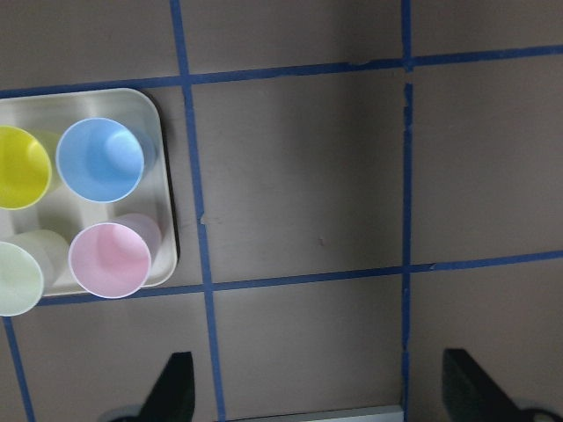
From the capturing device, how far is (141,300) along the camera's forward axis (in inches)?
19.25

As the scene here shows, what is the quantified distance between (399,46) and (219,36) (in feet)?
0.62

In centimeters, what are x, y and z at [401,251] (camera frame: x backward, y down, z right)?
(-49.2, 4.6, 14.2)

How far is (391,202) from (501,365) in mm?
276

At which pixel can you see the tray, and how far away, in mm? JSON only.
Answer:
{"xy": [168, 202], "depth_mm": 455}

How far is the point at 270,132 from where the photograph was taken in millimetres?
450

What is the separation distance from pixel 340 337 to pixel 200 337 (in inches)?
6.93

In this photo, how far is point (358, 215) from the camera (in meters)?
0.48

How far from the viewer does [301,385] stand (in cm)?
53.0

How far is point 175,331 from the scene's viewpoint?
1.646 ft

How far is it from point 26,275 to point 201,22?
1.055 ft

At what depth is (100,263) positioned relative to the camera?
0.41 metres

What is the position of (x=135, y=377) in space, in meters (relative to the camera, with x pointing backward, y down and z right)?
(-0.514, 0.208, -0.188)

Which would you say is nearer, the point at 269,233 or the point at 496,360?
the point at 269,233

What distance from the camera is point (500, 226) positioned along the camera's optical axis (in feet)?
1.61

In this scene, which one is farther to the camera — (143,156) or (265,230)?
(265,230)

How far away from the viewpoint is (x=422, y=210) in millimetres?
481

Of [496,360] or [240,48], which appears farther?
[496,360]
